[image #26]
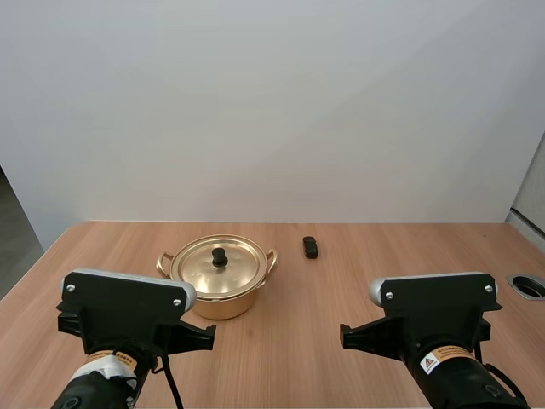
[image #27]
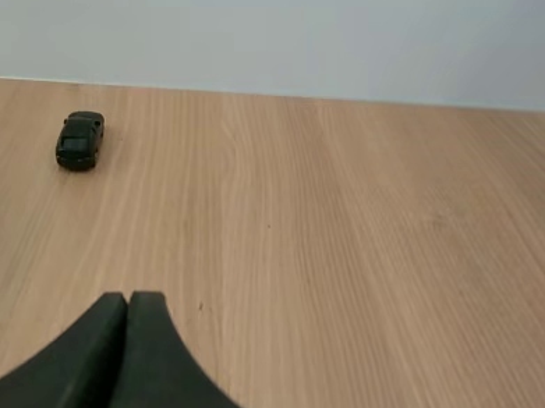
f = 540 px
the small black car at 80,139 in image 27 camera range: 376mm
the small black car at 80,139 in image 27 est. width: 30mm
